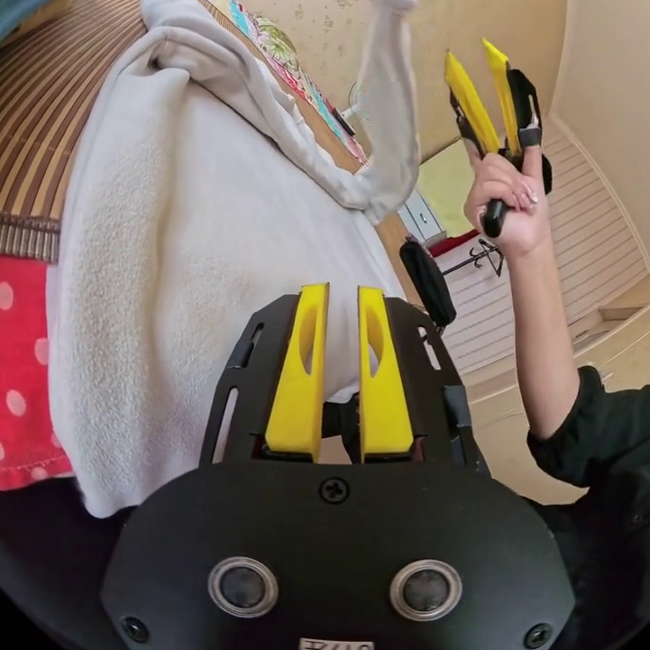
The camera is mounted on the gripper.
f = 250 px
deeper object, the point at column 464, row 279 vs the point at column 462, row 178: The point at column 464, row 279
range to the point at column 471, row 353: 2.61 meters
front-most of the point at column 482, row 245, the point at column 232, row 163: The point at column 232, row 163
